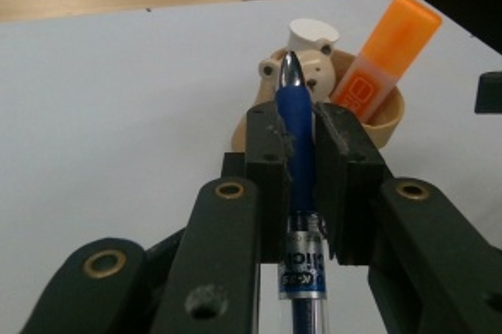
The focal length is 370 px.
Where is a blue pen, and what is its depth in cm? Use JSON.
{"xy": [302, 286], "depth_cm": 7.9}
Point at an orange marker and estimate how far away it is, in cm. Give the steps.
Pixel: (408, 24)
Opposite edges: (365, 45), (405, 71)
Span in pixels = sqrt((405 - 365)^2 + (71 - 45)^2) = 48 px
Real span ≈ 2.6 cm
Depth = focal length * real span / span in pixels = 370 * 2.6 / 48 = 20.0 cm
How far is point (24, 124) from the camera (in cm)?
22.9
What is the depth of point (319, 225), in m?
0.09
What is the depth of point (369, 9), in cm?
47.0
